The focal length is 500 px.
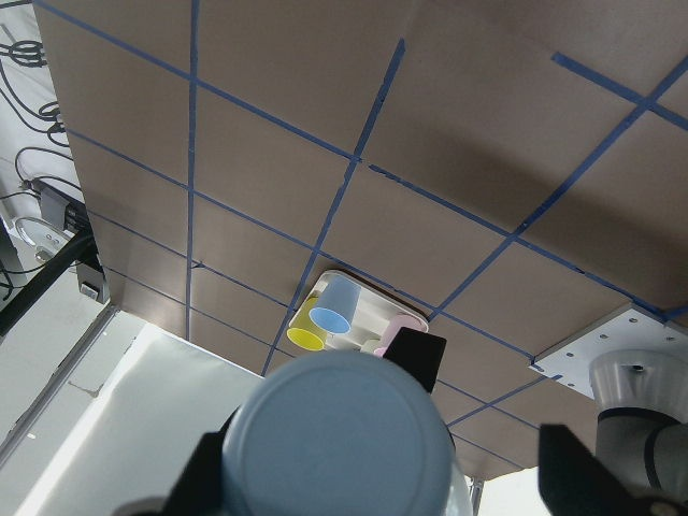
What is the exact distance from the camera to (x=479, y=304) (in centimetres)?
82.4

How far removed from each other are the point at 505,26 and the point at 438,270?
0.400 meters

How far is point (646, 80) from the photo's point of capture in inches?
18.37

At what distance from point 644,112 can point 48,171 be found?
117.0cm

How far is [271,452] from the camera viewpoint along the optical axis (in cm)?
12.8

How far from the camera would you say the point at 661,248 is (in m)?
0.609

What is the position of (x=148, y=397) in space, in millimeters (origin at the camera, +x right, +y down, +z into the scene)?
(-947, 667, 2398)

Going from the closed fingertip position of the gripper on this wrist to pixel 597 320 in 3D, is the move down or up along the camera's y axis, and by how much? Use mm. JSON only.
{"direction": "down", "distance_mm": 37}

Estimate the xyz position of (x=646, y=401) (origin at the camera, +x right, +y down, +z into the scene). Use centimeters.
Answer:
(43.1, 20.6, 71.4)

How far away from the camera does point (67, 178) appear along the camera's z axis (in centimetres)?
113.9

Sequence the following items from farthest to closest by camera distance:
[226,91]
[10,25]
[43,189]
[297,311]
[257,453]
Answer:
[43,189]
[297,311]
[10,25]
[226,91]
[257,453]

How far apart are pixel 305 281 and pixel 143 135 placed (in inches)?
14.99

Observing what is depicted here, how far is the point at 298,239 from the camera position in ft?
2.836

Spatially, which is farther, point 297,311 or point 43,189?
point 43,189

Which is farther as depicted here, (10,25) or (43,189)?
(43,189)

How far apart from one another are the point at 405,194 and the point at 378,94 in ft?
0.513

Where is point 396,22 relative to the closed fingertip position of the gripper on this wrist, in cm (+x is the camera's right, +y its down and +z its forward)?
(3.9, -29.8, 34.9)

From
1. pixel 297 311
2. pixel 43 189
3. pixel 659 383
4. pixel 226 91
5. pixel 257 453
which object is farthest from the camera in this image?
pixel 43 189

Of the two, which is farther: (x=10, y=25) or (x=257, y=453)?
(x=10, y=25)

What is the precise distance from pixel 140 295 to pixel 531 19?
3.776 ft

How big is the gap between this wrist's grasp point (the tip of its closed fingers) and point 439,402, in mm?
1068

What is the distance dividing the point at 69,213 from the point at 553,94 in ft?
3.753

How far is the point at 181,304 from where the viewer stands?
1.264 meters

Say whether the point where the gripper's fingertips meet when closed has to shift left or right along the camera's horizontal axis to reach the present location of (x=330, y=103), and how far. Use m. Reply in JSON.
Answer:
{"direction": "left", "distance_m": 0.031}

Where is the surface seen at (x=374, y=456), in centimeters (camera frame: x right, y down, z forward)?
(0.7, 5.0, 12.6)

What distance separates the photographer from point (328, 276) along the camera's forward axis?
2.994ft

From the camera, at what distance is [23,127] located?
102.8 cm
